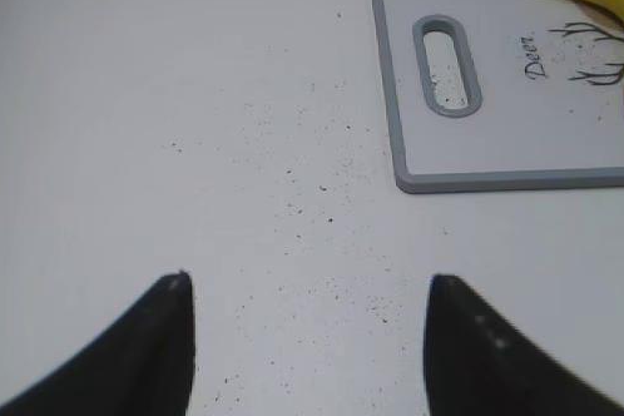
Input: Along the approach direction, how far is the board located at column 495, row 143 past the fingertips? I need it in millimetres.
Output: 291 mm ahead.
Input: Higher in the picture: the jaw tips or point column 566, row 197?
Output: In the picture, point column 566, row 197 appears higher than the jaw tips.
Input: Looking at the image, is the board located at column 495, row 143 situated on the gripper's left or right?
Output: Right, as far as I can tell.
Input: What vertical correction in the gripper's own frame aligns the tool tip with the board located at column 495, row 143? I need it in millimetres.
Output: Go 64 mm down.
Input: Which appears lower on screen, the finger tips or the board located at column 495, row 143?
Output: In the picture, the finger tips appear lower than the board located at column 495, row 143.
